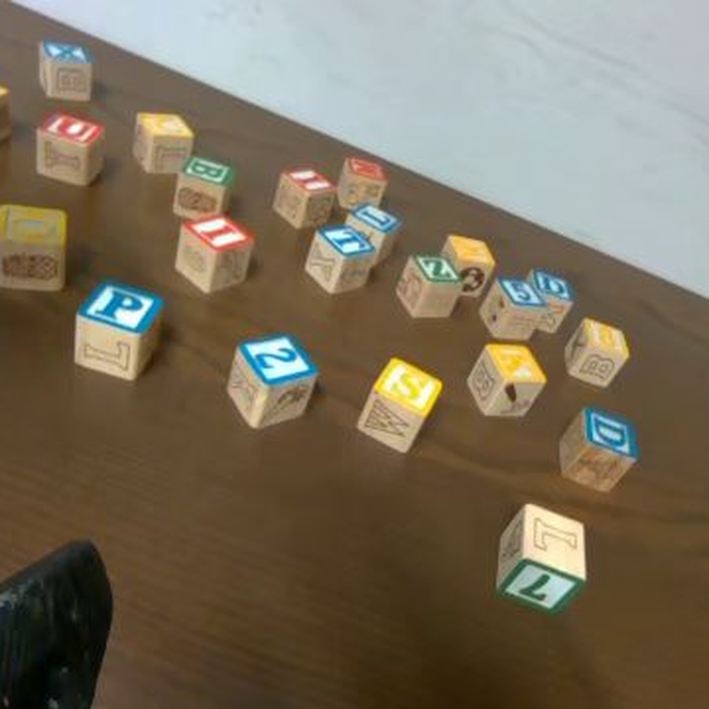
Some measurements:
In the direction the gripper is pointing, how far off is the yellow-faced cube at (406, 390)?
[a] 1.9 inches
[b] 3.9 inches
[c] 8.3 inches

[c]

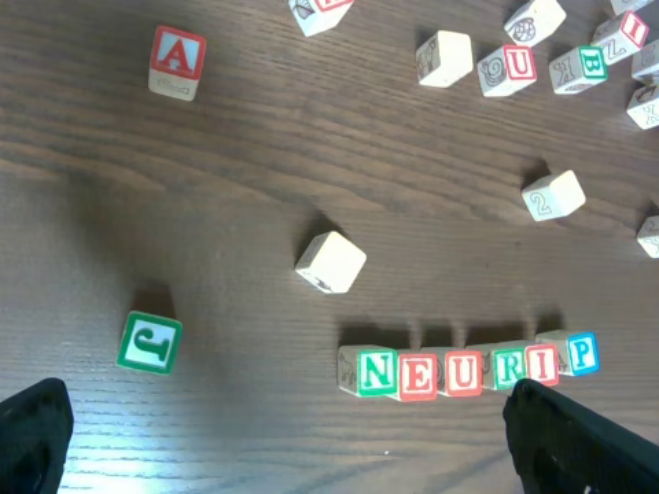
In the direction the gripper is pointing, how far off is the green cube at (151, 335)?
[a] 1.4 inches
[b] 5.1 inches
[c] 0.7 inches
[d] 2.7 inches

[b]

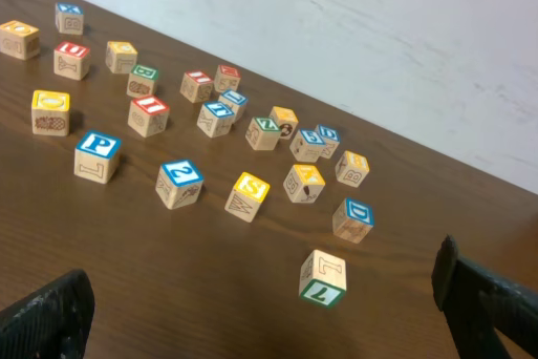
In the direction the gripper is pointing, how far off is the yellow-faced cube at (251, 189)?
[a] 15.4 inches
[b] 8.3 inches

[b]

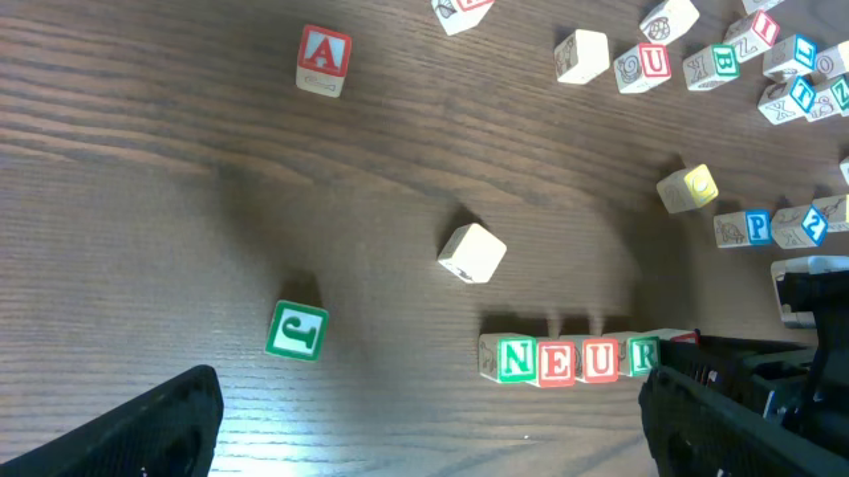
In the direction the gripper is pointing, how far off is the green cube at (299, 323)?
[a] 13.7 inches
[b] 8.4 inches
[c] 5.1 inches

[c]

